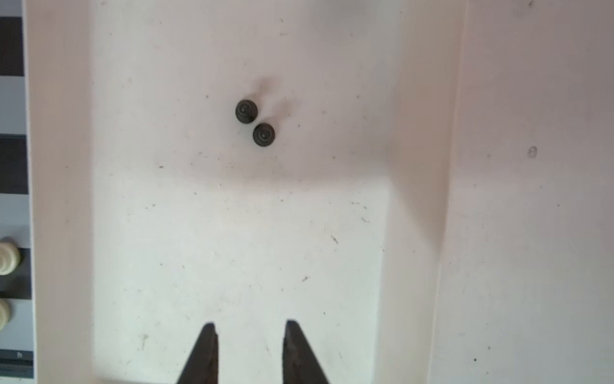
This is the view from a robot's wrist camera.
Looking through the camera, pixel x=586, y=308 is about 0.222m away.
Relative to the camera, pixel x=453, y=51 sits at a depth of 0.145m.
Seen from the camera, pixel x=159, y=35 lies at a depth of 0.154m.
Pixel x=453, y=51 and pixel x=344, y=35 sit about 0.054m from each other.
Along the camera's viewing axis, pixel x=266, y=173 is 0.177m out.
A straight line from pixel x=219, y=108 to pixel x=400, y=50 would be 0.100m long.
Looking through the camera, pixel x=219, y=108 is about 0.166m away.
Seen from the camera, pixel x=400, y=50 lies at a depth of 0.176m.
